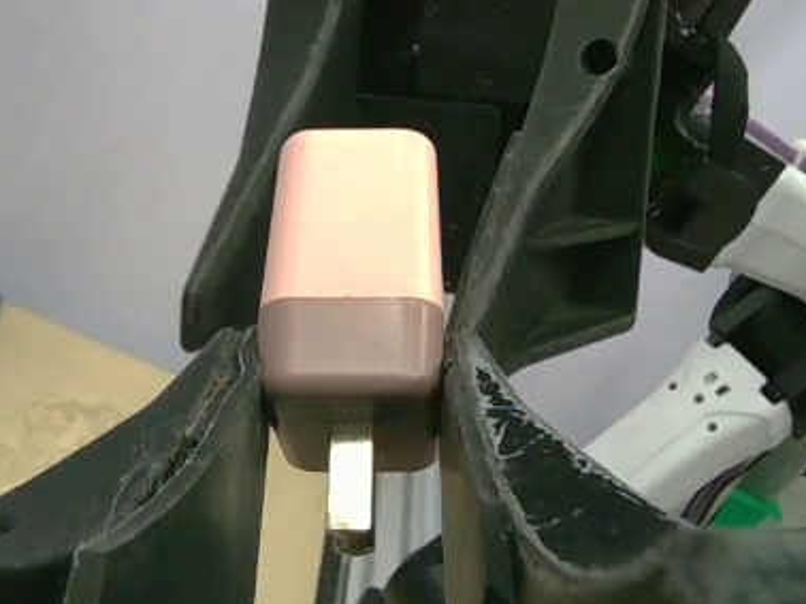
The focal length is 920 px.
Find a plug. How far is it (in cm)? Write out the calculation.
Position in the image: (355, 295)
Edges: (351, 129), (351, 553)
Size in pixels = 553 - 129 = 424 px
Actual size ≈ 6.3 cm
Distance = focal length * actual size / size in pixels = 920 * 6.3 / 424 = 13.7 cm
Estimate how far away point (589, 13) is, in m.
0.199
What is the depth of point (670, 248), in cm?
34.8
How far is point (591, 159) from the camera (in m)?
0.206
